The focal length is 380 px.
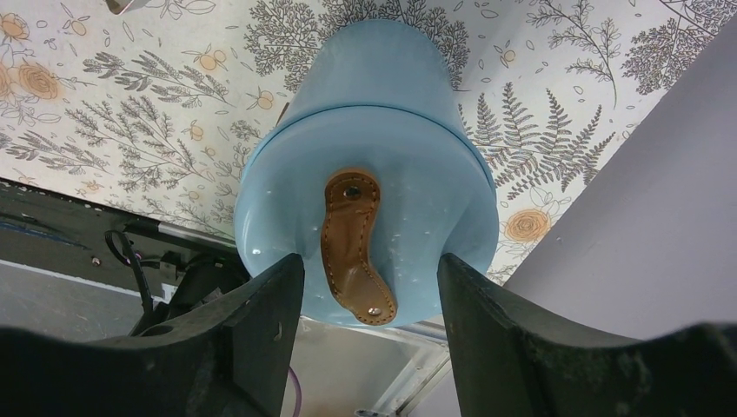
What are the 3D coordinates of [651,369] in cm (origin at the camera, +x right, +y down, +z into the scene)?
(3.0, 1.7, 4.0)

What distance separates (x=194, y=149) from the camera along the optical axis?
318 mm

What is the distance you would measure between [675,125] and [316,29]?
0.270 metres

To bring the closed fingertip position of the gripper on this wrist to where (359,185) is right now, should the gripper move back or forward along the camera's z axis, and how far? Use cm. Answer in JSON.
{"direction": "back", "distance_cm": 2.5}

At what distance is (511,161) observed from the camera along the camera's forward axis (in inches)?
12.16

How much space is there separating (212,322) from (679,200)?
0.320 metres

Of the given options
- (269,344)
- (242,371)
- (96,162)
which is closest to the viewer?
(242,371)

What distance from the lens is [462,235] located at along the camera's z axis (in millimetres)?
143

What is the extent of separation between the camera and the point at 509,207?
0.338 meters

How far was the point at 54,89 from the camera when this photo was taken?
0.291 m

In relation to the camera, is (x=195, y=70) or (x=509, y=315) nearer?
(x=509, y=315)

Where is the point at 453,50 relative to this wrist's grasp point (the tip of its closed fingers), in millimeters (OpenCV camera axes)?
(57, -130, 108)

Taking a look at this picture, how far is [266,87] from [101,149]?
16.6 cm

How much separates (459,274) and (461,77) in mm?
196

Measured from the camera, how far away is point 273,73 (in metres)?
0.274

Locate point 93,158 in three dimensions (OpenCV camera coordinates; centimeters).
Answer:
(-24.7, -4.8, 32.9)

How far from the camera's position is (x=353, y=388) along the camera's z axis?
56.0 cm

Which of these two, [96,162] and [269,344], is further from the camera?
[96,162]

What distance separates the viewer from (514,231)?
0.355 m

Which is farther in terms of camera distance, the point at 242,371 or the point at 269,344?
the point at 269,344

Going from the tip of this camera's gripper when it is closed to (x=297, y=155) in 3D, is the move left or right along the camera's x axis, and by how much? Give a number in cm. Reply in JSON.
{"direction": "left", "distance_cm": 2.4}

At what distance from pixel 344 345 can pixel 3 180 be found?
1.303 feet

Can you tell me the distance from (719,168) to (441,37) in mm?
205

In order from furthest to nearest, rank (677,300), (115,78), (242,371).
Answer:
1. (115,78)
2. (677,300)
3. (242,371)

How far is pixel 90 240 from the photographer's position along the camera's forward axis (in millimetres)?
389

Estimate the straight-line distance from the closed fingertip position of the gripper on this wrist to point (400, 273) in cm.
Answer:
1.4

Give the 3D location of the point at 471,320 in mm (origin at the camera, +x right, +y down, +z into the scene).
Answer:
(26, 28, 98)
